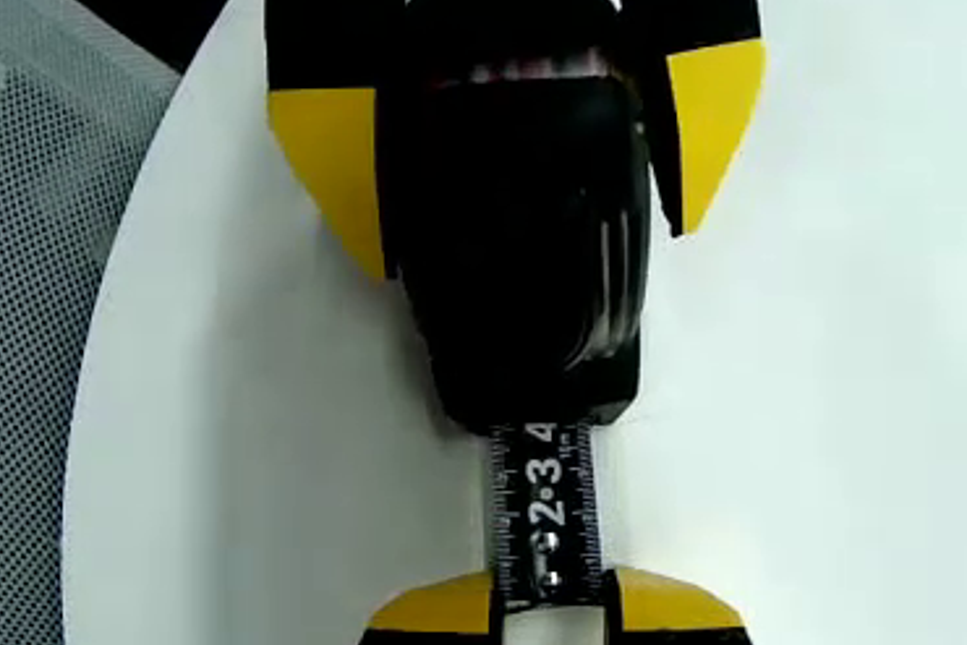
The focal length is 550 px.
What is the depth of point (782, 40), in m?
0.196
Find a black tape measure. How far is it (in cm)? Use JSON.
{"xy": [547, 557], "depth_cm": 11.0}
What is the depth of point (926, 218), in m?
0.161
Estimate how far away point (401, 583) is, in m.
0.126
